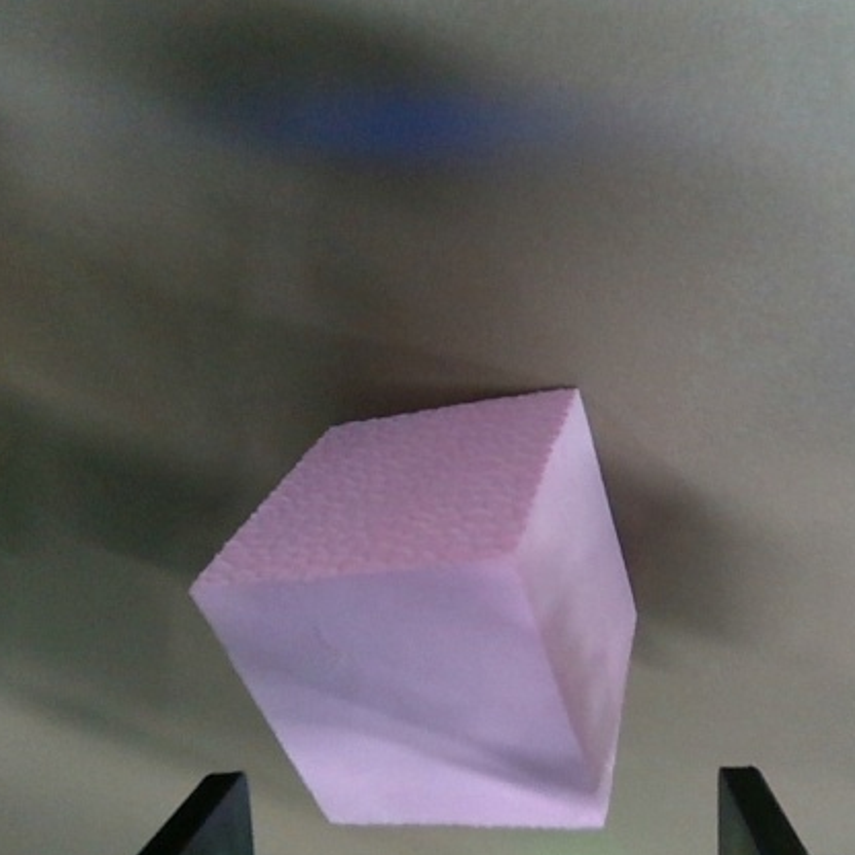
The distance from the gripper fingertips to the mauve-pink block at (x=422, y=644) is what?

~52 millimetres

